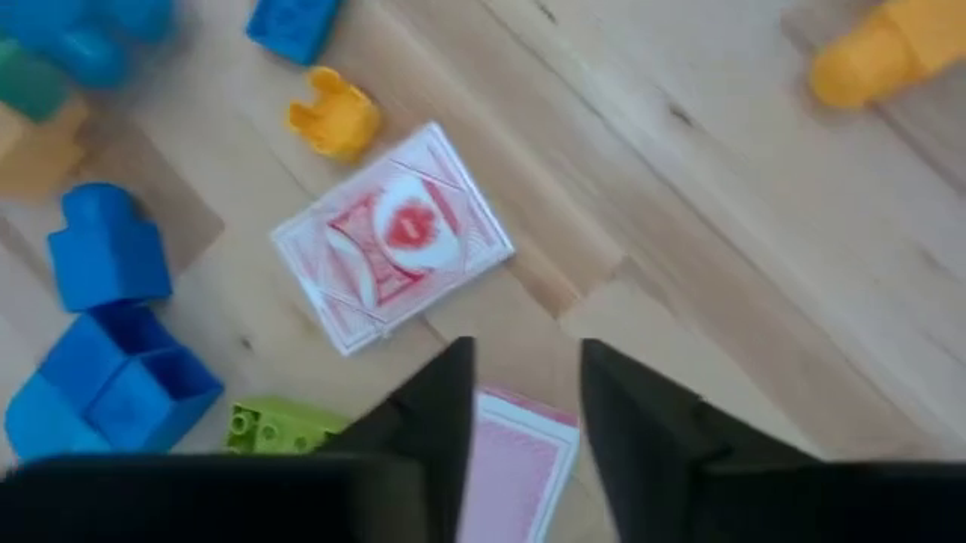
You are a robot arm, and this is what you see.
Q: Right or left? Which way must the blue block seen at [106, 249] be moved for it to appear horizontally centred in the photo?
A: Right.
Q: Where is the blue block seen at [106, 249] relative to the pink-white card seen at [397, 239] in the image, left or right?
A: Left.
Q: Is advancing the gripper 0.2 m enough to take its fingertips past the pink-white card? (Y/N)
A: Y.
